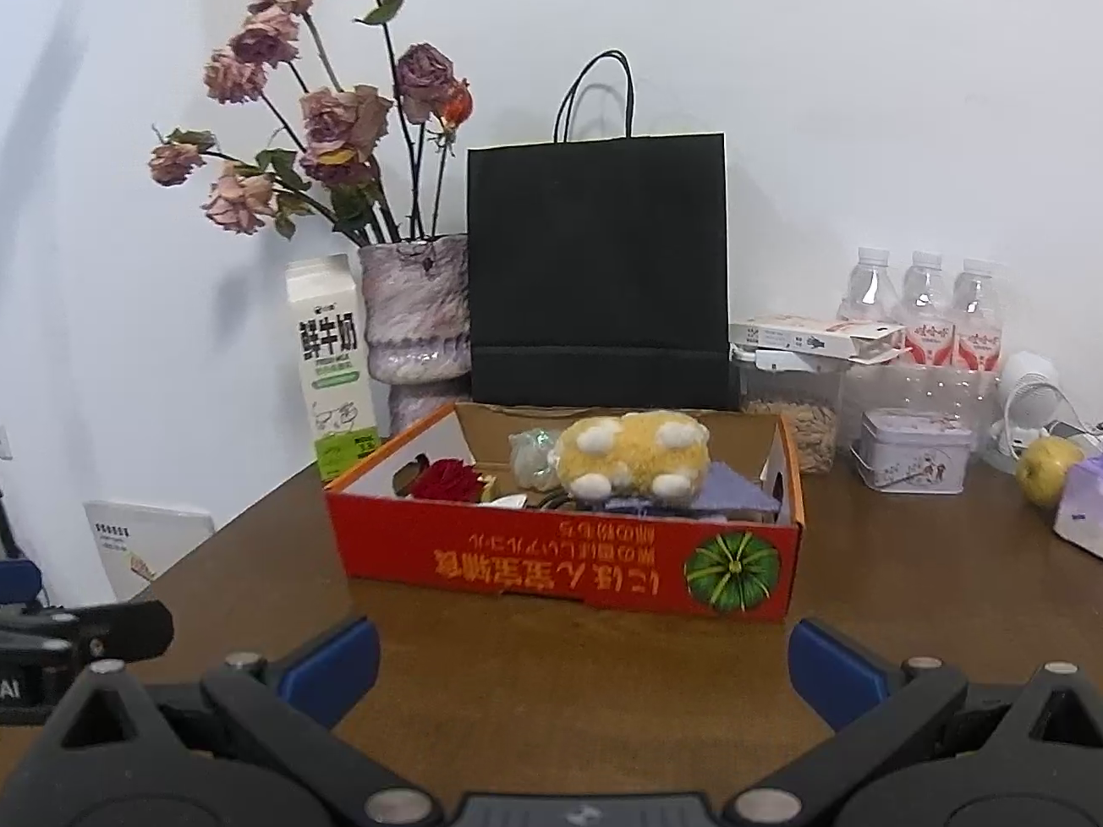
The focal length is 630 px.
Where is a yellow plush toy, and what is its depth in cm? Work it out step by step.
Location: (636, 454)
Opposite edges: (555, 457), (710, 457)
Apparent size = 710 - 555 = 155 px
Actual size ≈ 10.0 cm
Distance = focal length × actual size / apparent size = 630 × 10.0 / 155 = 40.6 cm
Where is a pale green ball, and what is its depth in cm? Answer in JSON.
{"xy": [532, 450], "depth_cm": 55.9}
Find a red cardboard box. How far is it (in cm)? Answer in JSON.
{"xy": [568, 566], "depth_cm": 39.8}
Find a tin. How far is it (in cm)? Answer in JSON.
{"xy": [911, 452], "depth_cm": 53.4}
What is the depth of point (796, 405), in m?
0.582
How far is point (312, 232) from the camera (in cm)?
71.4
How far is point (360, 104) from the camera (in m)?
0.454
